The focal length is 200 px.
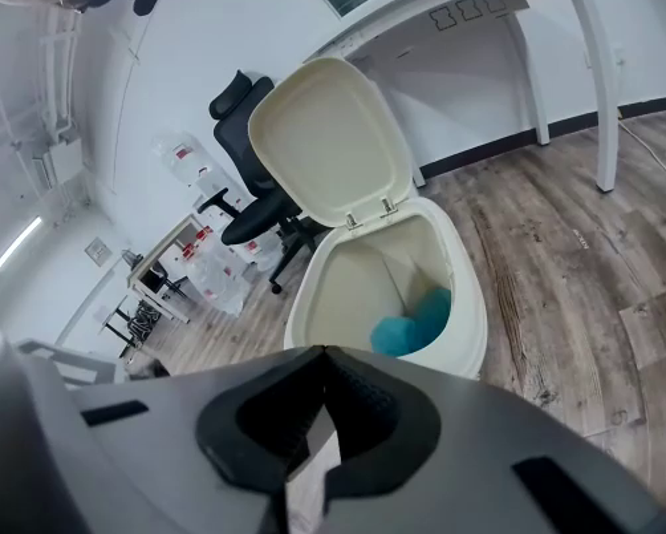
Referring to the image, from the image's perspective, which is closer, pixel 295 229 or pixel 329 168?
pixel 329 168

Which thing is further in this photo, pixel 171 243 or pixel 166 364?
pixel 171 243

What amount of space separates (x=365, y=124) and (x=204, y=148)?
1.690m

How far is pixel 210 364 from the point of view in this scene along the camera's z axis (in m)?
1.070

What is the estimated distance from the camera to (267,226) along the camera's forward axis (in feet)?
2.655

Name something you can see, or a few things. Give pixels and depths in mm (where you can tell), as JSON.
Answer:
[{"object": "lid", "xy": [336, 142], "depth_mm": 258}, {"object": "bin", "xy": [468, 304]}]

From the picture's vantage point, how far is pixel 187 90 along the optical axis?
919mm

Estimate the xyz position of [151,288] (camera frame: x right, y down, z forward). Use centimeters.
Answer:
(-256.9, 36.2, 225.4)

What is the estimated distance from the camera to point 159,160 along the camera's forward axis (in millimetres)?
1140

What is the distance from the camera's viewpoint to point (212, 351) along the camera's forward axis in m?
1.149

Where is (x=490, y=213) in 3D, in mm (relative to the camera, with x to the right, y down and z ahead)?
(620, -200, 654)

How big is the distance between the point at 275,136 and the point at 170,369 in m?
2.048

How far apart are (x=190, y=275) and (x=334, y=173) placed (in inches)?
52.48

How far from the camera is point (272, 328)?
3.163 ft

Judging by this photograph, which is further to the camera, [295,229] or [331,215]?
[295,229]

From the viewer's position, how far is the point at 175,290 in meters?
2.993

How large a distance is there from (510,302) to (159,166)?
9.146ft

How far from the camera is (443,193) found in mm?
895
